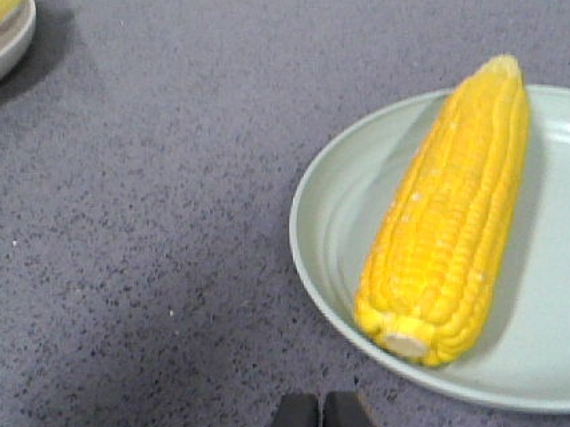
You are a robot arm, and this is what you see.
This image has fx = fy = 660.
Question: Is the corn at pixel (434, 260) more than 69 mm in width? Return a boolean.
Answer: False

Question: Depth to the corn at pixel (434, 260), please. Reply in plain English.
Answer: Close to 251 mm.

